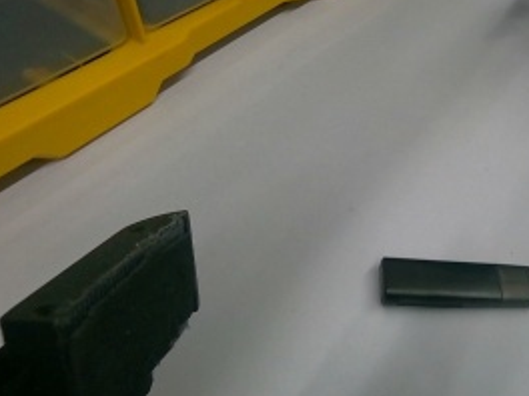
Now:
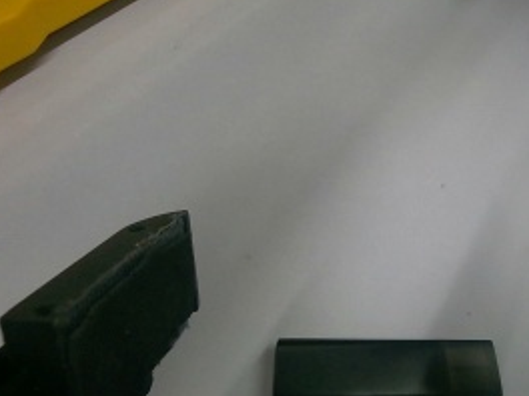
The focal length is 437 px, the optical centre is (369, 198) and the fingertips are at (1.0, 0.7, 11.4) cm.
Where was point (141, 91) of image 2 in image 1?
[259, 96]
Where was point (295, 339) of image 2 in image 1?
[395, 257]
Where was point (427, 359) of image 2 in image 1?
[486, 275]
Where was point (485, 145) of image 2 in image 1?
[515, 144]
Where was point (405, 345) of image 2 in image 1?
[468, 266]
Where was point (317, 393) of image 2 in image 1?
[413, 290]
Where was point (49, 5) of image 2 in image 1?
[201, 32]
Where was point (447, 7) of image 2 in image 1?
[480, 42]
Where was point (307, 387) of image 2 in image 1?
[406, 286]
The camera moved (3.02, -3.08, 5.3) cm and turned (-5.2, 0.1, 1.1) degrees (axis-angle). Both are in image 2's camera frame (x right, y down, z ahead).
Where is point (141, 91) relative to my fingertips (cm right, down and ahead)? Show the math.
Same point in image 1: (259, 96)
Lens distortion: small
Corrected for the turn = (259, 96) rotated by (5.2, -0.1, -1.1) degrees = (253, 55)
Disparity in x = 253 - 141 = 112 px
Pixels from centre = 253 - 369 = -116 px
Depth = (focal length * move right - pixels from centre * move ahead) / disparity = (437 * 3.02 - (-116) * 5.3) / 112 = (1319.74 - (-614.8)) / 112 = 1934.54 / 112 = 17.3 cm
Right of the camera = (x - centre x) * depth / focal length = (141 - 369) * 17.3 / 437 = -9.0 cm
Down from the camera = (y - centre y) * depth / focal length = (91 - 198) * 17.3 / 437 = -4.2 cm
From the fingertips = (right, down, depth) - fingertips = (-9.0, -4.2, 17.3) - (1.0, 0.7, 11.4) = (-10.0, -4.9, 5.9) cm
Would closing now pinch that exact spot? no
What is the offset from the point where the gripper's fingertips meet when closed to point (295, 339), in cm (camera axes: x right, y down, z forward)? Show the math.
Same point in image 1: (395, 257)
Lens distortion: small
Corrected for the turn = (395, 257) rotated by (5.2, -0.1, -1.1) degrees = (395, 216)
Disparity in y = 216 - 339 = -123 px
Pixels from centre = 216 - 198 = 18 px
Depth = (focal length * move down - pixels from centre * move ahead) / disparity = (437 * (-3.08) - 18 * 5.3) / (-123) = (-1345.96 - 95.4) / (-123) = -1441.36 / (-123) = 11.7 cm
Right of the camera = (x - centre x) * depth / focal length = (295 - 369) * 11.7 / 437 = -2.0 cm
Down from the camera = (y - centre y) * depth / focal length = (339 - 198) * 11.7 / 437 = 3.8 cm
From the fingertips = (right, down, depth) - fingertips = (-2.0, 3.8, 11.7) - (1.0, 0.7, 11.4) = (-3.0, 3.1, 0.3) cm
Would closing now pinch that exact spot? no
